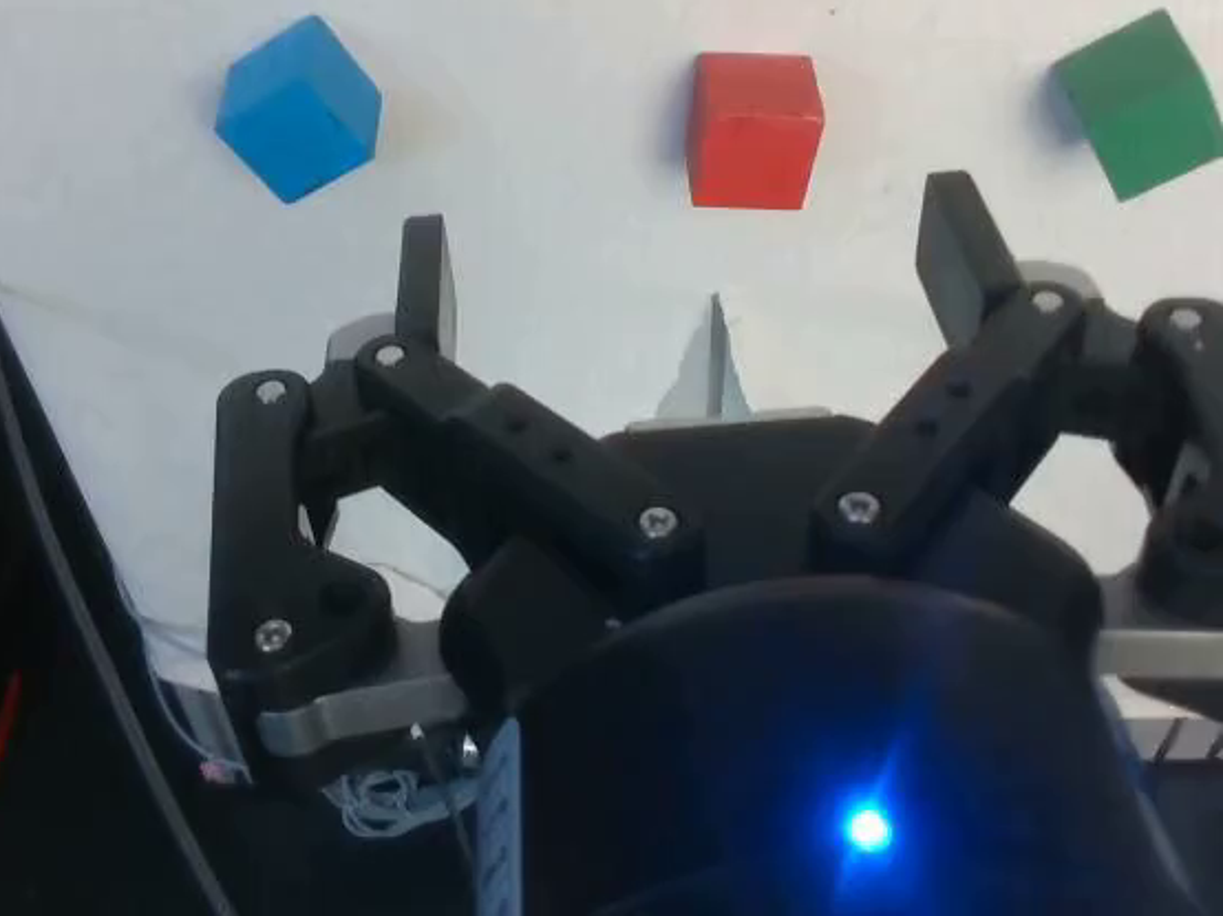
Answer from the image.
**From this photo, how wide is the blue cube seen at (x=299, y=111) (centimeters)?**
6.6 cm

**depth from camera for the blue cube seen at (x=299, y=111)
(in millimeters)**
557 mm

